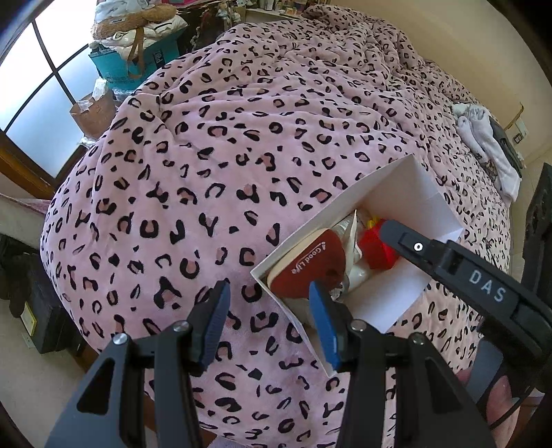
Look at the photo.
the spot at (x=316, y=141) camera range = 39.7 centimetres
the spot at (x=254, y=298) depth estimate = 31.2 centimetres
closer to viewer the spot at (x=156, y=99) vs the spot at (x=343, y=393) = The spot at (x=343, y=393)
